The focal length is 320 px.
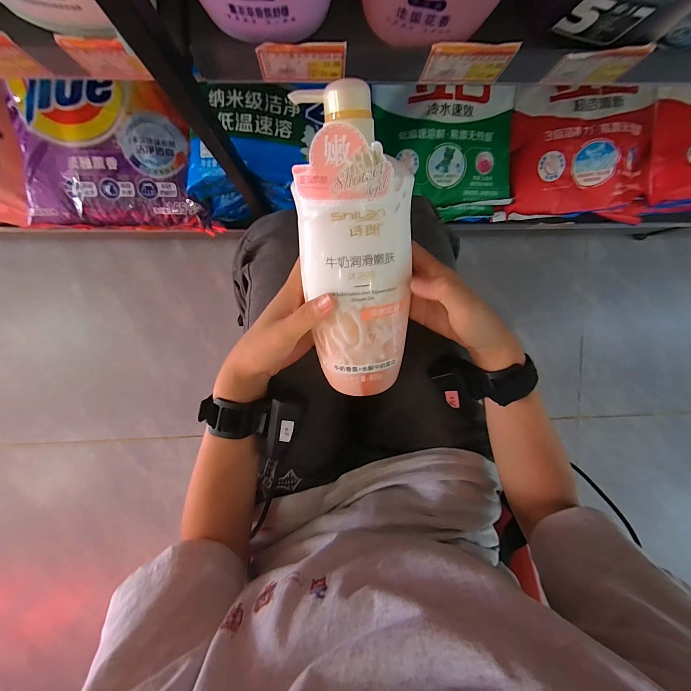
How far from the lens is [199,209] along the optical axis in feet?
1.575

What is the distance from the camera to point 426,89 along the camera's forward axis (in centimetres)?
51.1

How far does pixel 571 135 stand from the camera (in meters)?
0.551

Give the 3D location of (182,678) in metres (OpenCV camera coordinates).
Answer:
(-0.104, 0.211, 0.201)

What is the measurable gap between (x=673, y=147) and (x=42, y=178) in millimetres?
1014

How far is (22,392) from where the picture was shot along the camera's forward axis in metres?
0.775

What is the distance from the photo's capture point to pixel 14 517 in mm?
809

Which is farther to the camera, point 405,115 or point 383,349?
point 405,115

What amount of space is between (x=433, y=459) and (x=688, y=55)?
0.478 m

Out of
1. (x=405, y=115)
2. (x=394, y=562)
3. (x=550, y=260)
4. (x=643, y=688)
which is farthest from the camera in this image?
(x=550, y=260)

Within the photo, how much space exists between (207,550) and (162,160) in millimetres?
499

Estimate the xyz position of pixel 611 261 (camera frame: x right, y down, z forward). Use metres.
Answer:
(0.684, -0.217, 0.813)

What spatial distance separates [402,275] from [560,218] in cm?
56.4

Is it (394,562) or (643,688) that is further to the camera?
(394,562)

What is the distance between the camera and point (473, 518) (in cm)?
35.4

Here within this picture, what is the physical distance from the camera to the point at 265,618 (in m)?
0.224

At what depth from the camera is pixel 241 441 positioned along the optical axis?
12.19 inches

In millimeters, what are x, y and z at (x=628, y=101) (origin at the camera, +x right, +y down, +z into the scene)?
(489, -421, 545)

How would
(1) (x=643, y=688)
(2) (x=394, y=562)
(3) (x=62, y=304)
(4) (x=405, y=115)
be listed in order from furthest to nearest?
1. (3) (x=62, y=304)
2. (4) (x=405, y=115)
3. (2) (x=394, y=562)
4. (1) (x=643, y=688)

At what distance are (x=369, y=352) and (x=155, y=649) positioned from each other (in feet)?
0.868

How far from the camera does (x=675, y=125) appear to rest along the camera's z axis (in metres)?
0.558

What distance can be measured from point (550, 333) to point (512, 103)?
1.731ft

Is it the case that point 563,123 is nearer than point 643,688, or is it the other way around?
point 643,688
